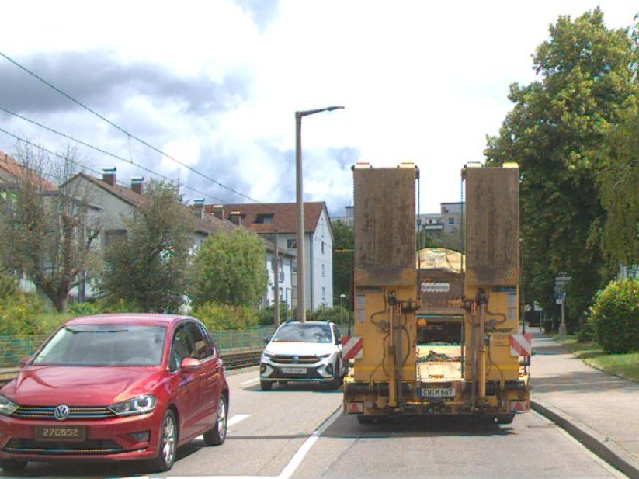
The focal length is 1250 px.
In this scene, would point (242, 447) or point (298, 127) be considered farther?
point (298, 127)

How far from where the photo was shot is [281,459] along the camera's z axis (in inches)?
569

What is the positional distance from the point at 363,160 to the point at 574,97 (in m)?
48.1

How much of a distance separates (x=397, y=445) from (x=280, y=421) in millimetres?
4754

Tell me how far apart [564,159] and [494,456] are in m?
49.0

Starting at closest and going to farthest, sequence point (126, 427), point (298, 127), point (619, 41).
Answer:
1. point (126, 427)
2. point (619, 41)
3. point (298, 127)

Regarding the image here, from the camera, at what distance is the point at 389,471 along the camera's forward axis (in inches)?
519

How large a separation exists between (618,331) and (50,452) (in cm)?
3409

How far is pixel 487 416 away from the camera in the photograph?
1619 cm

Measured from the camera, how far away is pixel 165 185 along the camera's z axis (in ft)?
213

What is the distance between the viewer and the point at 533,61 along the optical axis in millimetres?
66345

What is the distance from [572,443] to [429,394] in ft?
6.57

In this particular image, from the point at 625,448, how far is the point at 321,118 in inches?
1491

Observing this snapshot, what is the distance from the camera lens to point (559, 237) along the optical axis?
62193mm

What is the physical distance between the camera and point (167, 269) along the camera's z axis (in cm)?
6340

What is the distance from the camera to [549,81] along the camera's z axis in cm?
6357

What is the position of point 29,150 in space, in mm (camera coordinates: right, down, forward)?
(-12313, -3580, 55515)

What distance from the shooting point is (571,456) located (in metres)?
14.5

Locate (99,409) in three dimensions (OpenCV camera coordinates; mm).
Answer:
(-2227, 1653, 12998)

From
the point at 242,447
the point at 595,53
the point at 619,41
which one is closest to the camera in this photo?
the point at 242,447

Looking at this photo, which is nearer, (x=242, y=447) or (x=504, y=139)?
(x=242, y=447)

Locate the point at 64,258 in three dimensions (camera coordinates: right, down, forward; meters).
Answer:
(-10.48, 0.76, 53.29)
